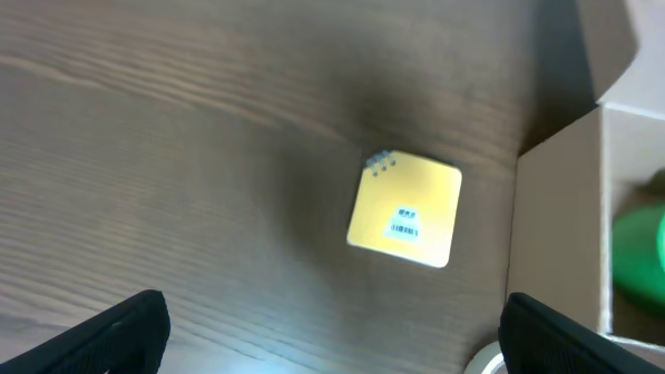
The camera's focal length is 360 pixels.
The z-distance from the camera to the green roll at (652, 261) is 24.4 cm.
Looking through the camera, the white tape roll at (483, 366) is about 24.4 cm away.
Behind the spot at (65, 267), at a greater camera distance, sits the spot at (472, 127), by 4.9 cm.
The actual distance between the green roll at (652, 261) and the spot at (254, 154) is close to 29.7 cm.
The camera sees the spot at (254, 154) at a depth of 29.9 cm.
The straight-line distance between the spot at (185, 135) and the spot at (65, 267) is 13.4 cm.
